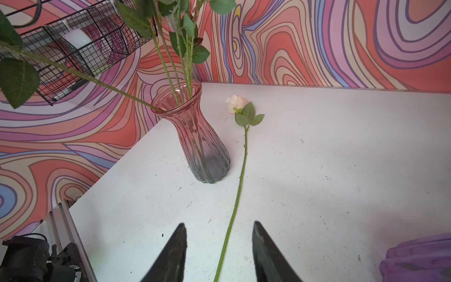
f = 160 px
Q1. If a sonar at the camera pinged, whose echo would come back last, the bright green stem seen at 246,128 or the pink vase seen at 204,148?
A1. The bright green stem.

Q2. From the camera's view, to sweep the bright green stem seen at 246,128 away from the gripper, do you sweep to the right?
A2. Yes.

Q3. Would the bright green stem seen at 246,128 need a longer hook than the pink vase seen at 204,148 to pull it in to the camera?
A3. Yes.

